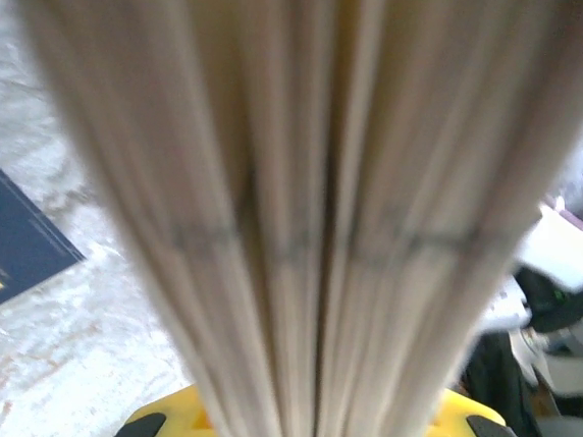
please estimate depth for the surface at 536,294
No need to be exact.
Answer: ~45 centimeters
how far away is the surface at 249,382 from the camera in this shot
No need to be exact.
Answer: ~6 centimeters
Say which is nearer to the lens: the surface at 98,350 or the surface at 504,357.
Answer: the surface at 98,350
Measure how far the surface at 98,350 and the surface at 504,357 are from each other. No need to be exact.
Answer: ~89 centimeters
